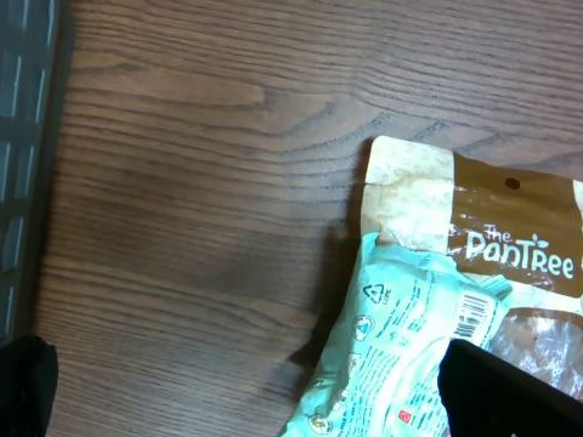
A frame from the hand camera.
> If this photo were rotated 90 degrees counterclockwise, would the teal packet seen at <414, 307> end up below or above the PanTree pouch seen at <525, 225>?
below
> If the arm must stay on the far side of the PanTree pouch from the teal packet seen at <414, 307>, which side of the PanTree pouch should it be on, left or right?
right
